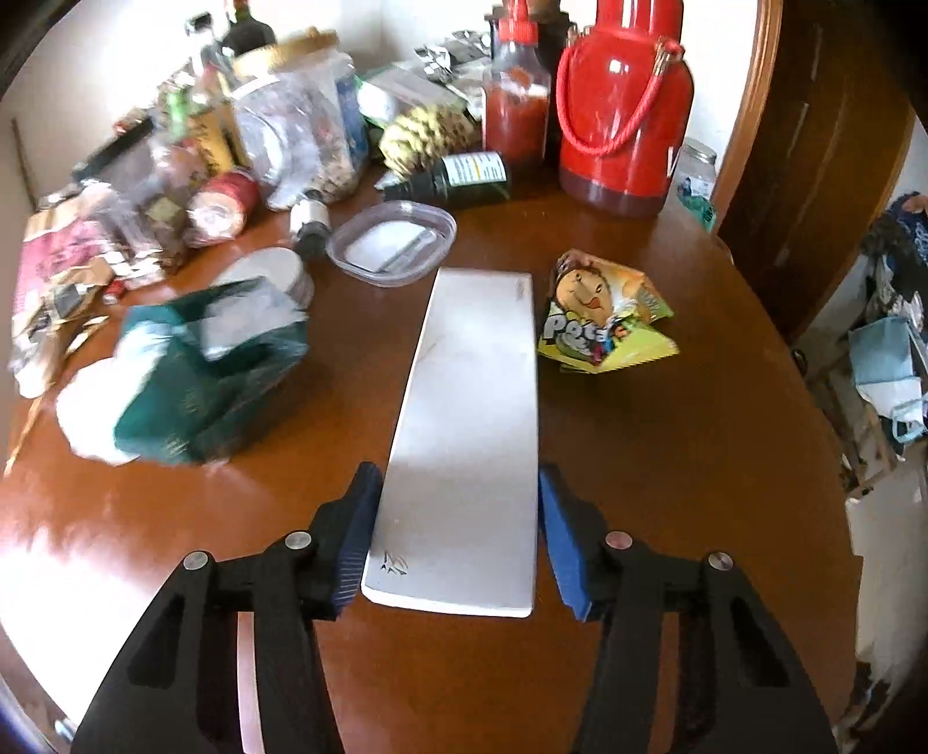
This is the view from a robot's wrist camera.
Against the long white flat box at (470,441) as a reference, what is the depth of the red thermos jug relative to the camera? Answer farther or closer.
farther
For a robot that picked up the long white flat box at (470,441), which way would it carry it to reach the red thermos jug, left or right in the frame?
right
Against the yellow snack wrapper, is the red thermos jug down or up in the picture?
up
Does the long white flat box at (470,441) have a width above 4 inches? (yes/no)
no
